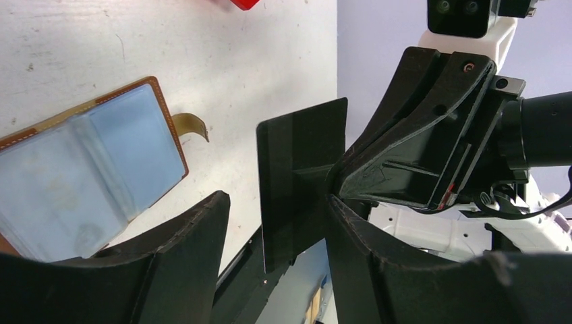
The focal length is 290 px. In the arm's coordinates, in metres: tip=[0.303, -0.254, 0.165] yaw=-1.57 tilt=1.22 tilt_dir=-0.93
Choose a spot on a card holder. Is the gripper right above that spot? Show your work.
Card holder: pixel (92, 165)
Going straight down, the gripper lands at: (274, 198)
Error right in the picture ≈ 0.000 m
Error up in the picture ≈ -0.001 m
Picture right, in the arm's axes = (cos(yaw), sin(yaw)) = (cos(-1.57), sin(-1.57)) = (0.001, -1.000)
Picture up, in the arm's axes = (-sin(yaw), cos(yaw)) = (1.000, 0.001)
Move = error right × picture right + error up × picture up = 0.000 × (0.001, -1.000) + (-0.001) × (1.000, 0.001) = (-0.001, 0.000) m
Goal = tip + move = (0.303, -0.254) + (-0.001, 0.000) = (0.302, -0.254) m
Length of the move = √((-0.001)² + 0.000²) = 0.001 m
Lined up (within 0.02 m)? 0.001 < 0.02, so yes
